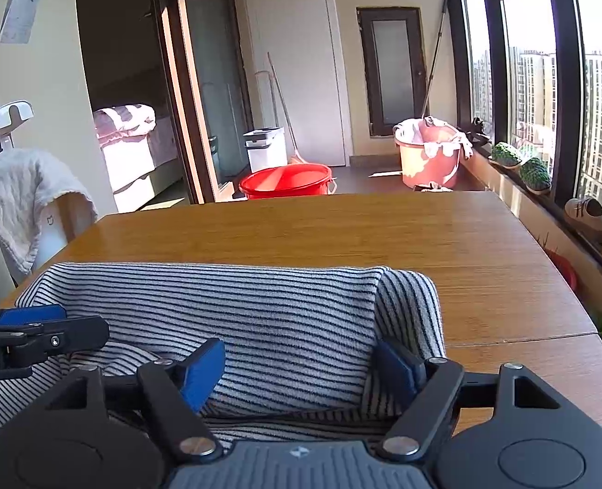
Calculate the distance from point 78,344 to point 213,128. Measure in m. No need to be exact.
It's about 2.27 m.
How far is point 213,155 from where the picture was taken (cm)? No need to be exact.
It's roughly 207 cm from the lens.
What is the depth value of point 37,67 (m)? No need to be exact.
It's roughly 0.58 m from the lens.
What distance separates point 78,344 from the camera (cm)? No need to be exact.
It's roughly 14 cm from the lens.
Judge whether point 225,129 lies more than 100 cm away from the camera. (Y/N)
Y
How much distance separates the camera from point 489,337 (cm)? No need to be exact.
The camera is 19 cm from point 489,337.
